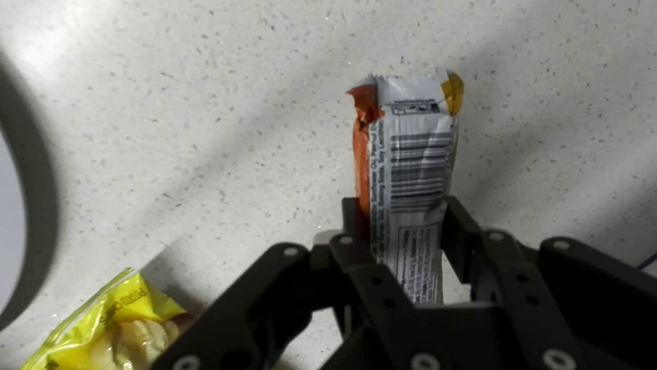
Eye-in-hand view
Which is the more distant of the orange-and-white wrapped bar at (418, 149) and the spot at (94, 108)?
=> the spot at (94, 108)
Tell me the distance from the viewpoint to the spot at (629, 49). In centimetres, please. Roughly is fine.
=> 23 cm
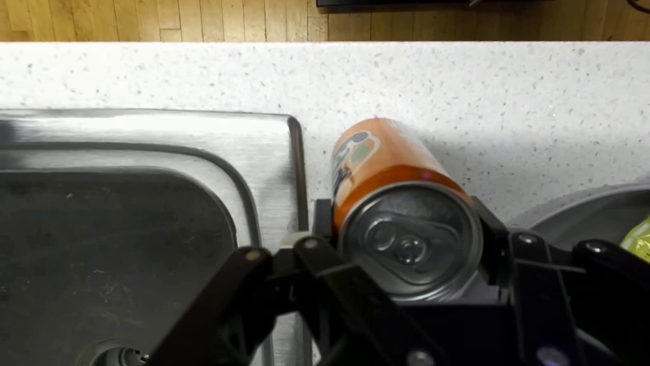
Which is the more distant of the spot at (627, 197) and the can at (412, 238)?
=> the spot at (627, 197)
Tell me the distance from the viewpoint to the spot at (201, 336). In centimetres, please. Roughly is fine.
=> 8 cm
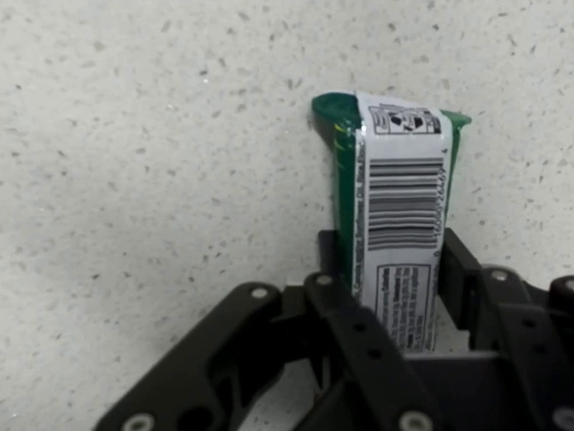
Tell me the distance from the viewpoint to the green wrapped bar at (403, 197). In centimetres, please. Roughly is fine.
=> 14 cm
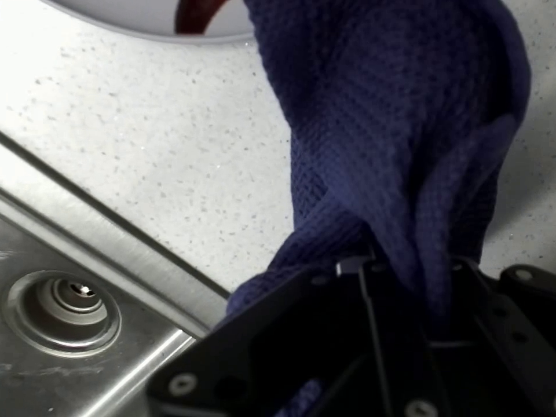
Tell me the distance from the viewpoint to the spot at (150, 219). In centimetres, please. Roughly is fine.
=> 27 cm
